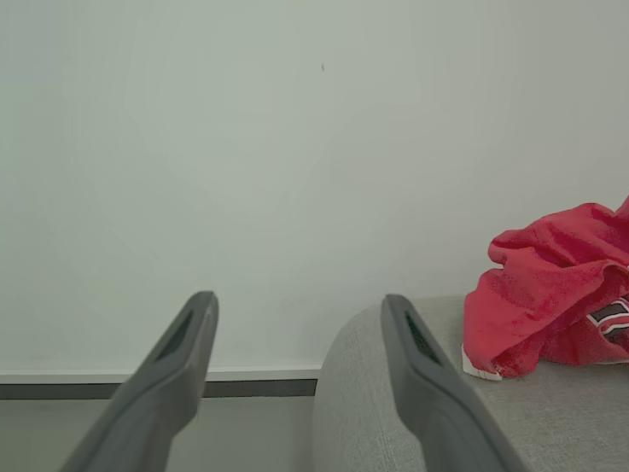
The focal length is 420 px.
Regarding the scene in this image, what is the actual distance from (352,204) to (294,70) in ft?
0.71

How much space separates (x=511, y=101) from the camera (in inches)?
25.38

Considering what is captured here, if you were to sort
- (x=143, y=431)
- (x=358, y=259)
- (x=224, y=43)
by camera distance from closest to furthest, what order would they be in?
1. (x=143, y=431)
2. (x=224, y=43)
3. (x=358, y=259)

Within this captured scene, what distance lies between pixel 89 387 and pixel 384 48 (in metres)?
0.79

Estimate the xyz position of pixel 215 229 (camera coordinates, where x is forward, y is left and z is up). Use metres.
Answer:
(0.684, 0.164, 0.011)

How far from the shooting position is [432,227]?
70.3 centimetres

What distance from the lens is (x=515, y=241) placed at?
375 mm

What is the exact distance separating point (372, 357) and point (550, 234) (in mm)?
191

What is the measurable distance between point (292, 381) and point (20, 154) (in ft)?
1.94

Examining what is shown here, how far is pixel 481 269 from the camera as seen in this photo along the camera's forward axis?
728 mm

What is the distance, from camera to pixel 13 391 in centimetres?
75.6

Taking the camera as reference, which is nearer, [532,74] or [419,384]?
[419,384]

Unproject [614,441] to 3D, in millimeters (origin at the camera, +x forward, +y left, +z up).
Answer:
(260, -199, -135)

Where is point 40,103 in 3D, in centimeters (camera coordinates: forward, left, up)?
(61.1, 40.1, 19.3)

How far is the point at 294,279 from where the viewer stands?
2.369 ft

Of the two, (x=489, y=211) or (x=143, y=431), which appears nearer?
(x=143, y=431)

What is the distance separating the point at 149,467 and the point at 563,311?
0.31 m

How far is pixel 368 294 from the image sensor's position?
0.74m

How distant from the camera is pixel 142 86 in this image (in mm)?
612

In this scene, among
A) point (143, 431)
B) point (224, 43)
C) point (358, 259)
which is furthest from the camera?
point (358, 259)

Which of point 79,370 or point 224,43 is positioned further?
point 79,370

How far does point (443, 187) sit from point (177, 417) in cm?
65.4

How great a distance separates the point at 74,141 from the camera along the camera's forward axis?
0.63 metres
